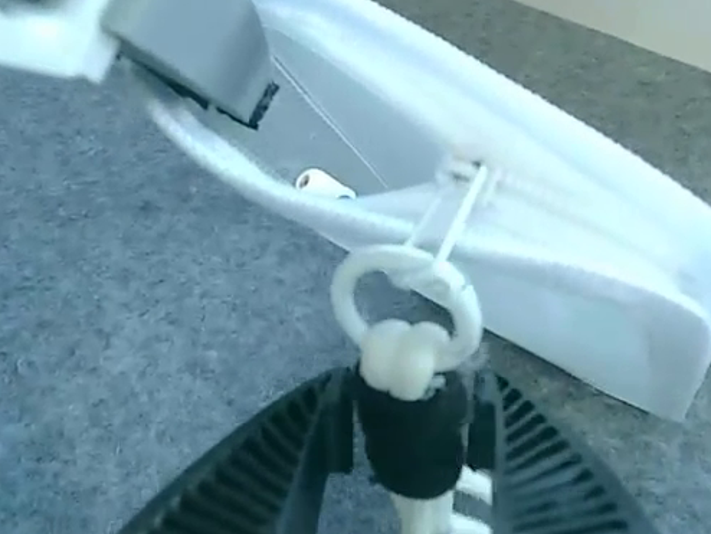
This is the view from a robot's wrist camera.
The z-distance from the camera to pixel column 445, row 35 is 50.6 centimeters.
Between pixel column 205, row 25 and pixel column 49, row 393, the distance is 23.5 centimeters.
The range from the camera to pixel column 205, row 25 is 11.6 centimeters.
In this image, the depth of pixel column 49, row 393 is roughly 30.0 centimeters.
